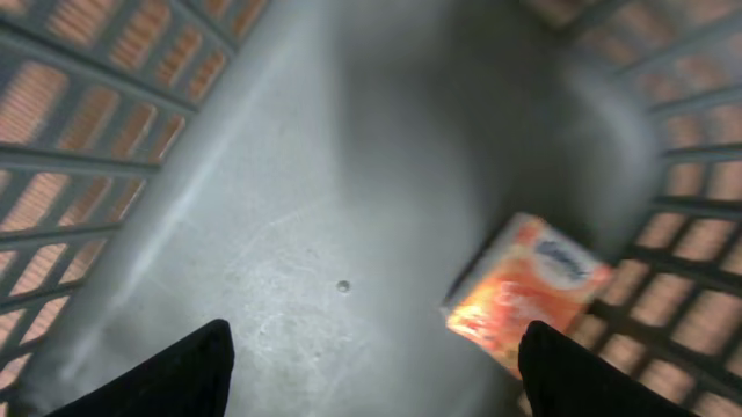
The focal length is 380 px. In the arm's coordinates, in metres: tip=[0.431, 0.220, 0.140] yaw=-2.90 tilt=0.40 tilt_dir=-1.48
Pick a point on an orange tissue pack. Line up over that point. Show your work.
Orange tissue pack: pixel (535, 282)
Where the gripper would land: (359, 255)
Offset right in the image ≈ 0.086 m
Offset up in the image ≈ -0.007 m
Image right, in the arm's axes = (cos(yaw), sin(yaw)) = (cos(-2.90), sin(-2.90)) = (-0.971, -0.239)
Image up, in the arm's axes = (-sin(yaw), cos(yaw)) = (0.239, -0.971)
Move = offset right × image right + offset up × image up = 0.086 × (-0.971, -0.239) + (-0.007) × (0.239, -0.971) = (-0.085, -0.014) m
Goal = tip + move = (0.431, 0.220) + (-0.085, -0.014) = (0.346, 0.206) m
Length of the move = √((-0.085)² + (-0.014)²) = 0.086 m
Lined up before the move (within 0.02 m)? 0.086 ≥ 0.02, so no
